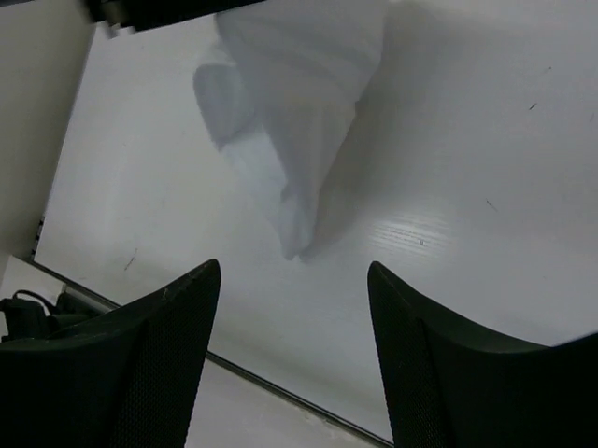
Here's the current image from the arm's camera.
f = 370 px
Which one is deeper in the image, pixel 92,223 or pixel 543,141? pixel 92,223
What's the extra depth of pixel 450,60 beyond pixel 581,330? 8.1 cm
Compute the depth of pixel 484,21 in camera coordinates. 36.3 cm
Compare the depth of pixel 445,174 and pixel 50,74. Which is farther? pixel 50,74
